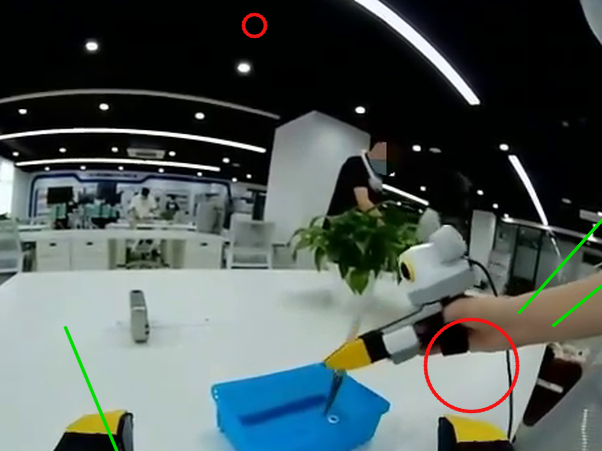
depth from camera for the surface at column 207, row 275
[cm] 100.4
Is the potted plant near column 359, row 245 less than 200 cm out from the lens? yep
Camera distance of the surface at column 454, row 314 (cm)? 23.6
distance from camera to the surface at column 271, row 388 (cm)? 28.3
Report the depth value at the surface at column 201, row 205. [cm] 346.1
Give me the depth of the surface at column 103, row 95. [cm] 282.8
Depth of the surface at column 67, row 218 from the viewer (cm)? 395.2
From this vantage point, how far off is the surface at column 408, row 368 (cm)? 43.7
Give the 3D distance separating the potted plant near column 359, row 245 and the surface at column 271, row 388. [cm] 48.6
